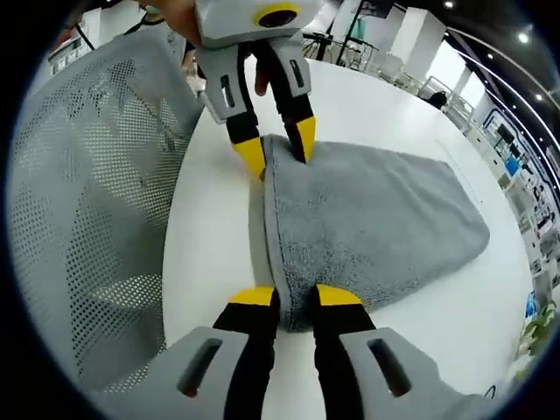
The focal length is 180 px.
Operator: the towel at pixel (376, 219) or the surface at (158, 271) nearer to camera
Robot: surface at (158, 271)
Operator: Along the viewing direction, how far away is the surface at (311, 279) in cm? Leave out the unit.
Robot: 12.7
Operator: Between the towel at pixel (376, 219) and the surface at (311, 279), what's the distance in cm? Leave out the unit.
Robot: 9.0
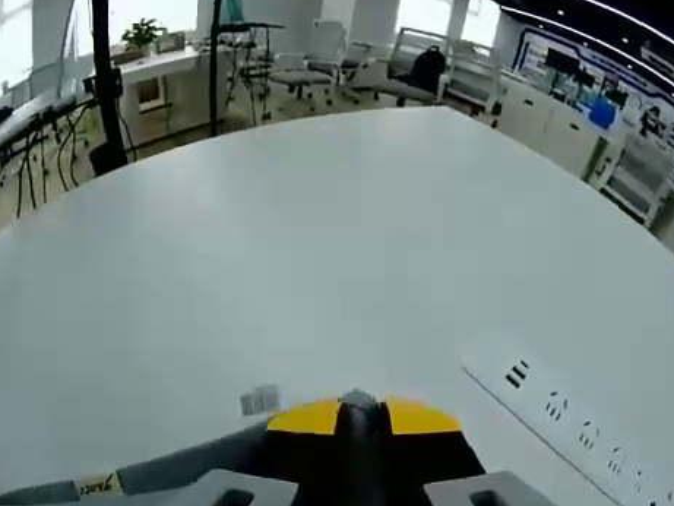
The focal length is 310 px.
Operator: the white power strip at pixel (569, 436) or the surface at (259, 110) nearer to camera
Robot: white power strip at pixel (569, 436)
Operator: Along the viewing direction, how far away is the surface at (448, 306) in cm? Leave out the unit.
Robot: 23.5
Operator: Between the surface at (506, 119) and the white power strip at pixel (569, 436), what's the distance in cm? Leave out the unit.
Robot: 271.0
